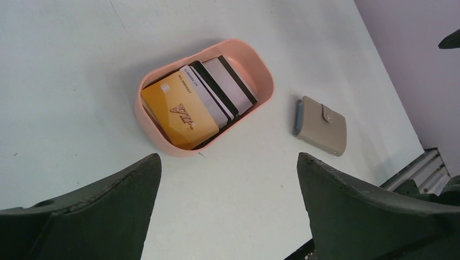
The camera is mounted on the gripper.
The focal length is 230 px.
At what distance from the camera does the credit cards at 198,100 appear?
(A) 0.167 metres
(B) 0.453 metres
(C) 0.275 metres
(C)

Relative to the TCP, is the credit cards at 198,100 off to the right?
(A) No
(B) Yes
(A)

Q: lateral offset of the peach oval tray at 255,65 from the end effector's fingertips.
(A) 0.038 metres to the right
(B) 0.038 metres to the left
(A)

How far is the peach oval tray at 255,65 beyond where the jaws currently end, along the gripper axis?
(A) 0.213 metres
(B) 0.137 metres
(A)

